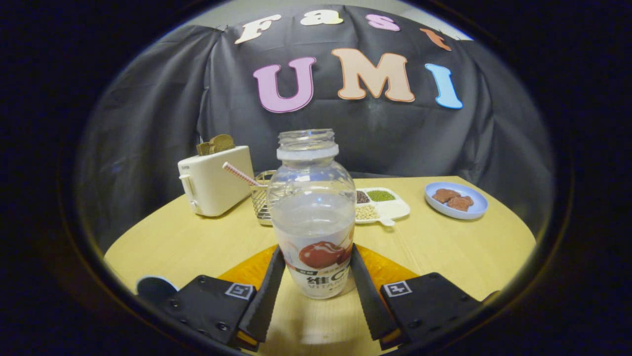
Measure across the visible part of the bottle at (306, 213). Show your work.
Physical size ≈ 5.5 cm
Edges: (270, 213), (354, 213)
Apparent size = 354 - 270 = 84 px
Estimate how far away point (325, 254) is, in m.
0.100
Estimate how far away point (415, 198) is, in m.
0.380
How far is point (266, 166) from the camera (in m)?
0.753
